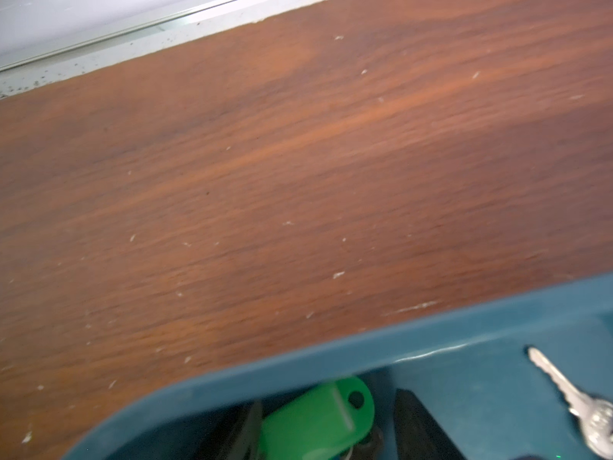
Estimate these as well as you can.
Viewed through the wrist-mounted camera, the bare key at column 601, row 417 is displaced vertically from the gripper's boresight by 4 mm down.
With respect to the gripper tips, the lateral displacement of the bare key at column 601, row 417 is 100 mm right.
